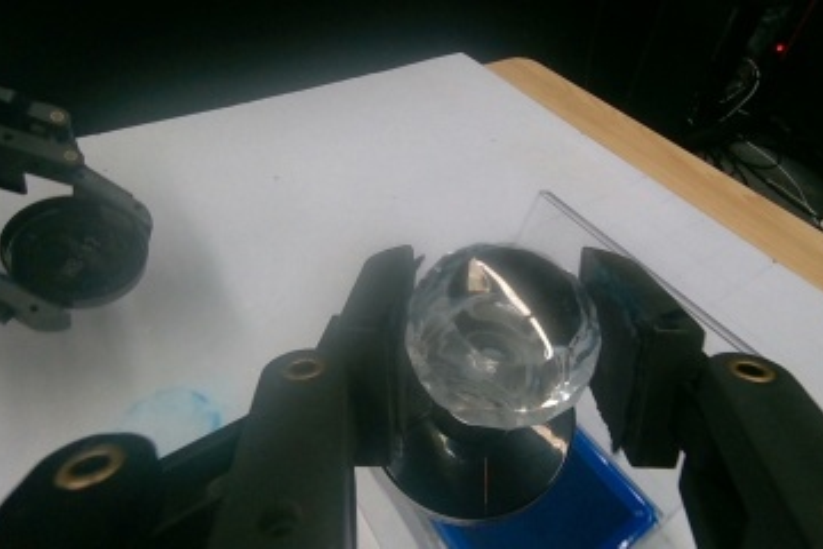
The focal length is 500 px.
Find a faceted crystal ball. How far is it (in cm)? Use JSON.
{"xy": [501, 325], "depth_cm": 8.8}
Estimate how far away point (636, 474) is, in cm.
24.1
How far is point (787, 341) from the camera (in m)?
0.307
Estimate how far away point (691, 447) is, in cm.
7.5
